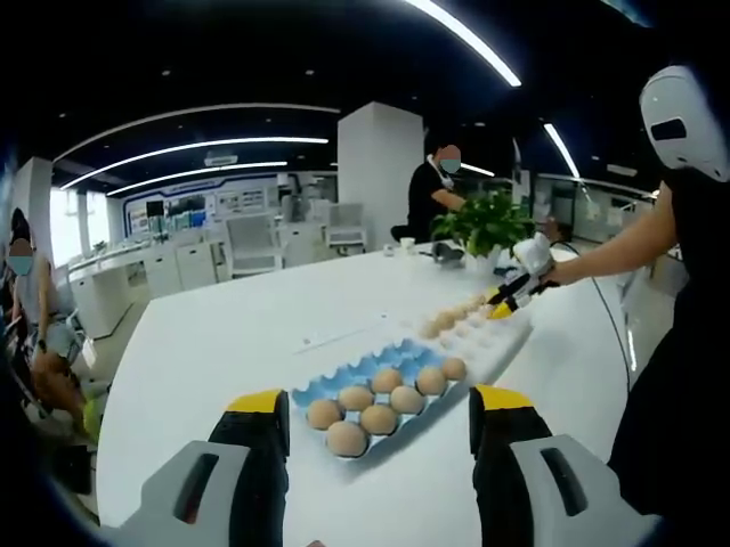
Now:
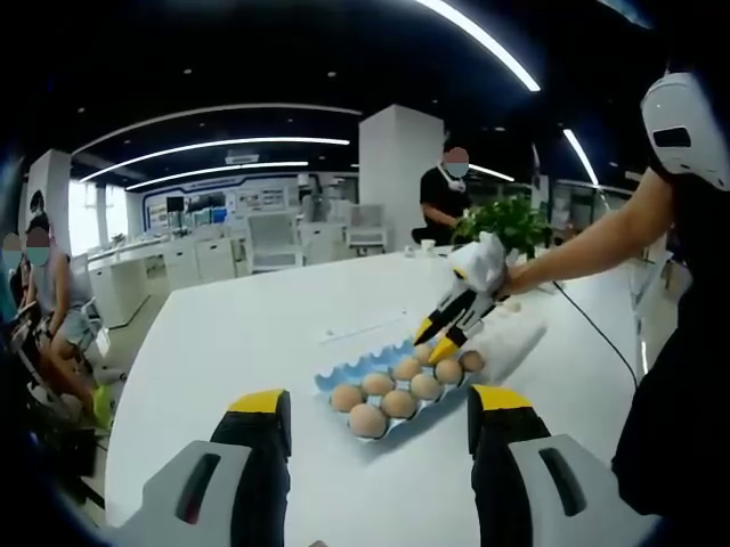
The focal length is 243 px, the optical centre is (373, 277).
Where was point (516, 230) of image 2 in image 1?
[498, 226]
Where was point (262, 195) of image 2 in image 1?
[242, 197]
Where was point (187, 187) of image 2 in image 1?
[167, 191]
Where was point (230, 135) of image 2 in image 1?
[209, 136]
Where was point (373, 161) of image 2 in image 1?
[352, 159]
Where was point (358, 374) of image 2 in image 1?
[335, 387]
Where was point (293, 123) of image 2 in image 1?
[271, 123]
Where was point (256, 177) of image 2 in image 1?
[235, 178]
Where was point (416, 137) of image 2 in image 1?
[396, 134]
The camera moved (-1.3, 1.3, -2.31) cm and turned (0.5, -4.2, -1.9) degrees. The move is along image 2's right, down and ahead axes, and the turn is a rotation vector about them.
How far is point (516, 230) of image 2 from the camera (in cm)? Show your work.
In image 1: (498, 226)
Lens distortion: too large to triangulate
Depth by eye ≈ 74.2 cm
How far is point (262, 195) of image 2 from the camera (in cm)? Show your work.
In image 1: (242, 197)
Lens distortion: too large to triangulate
Depth by eye ≈ 595.1 cm
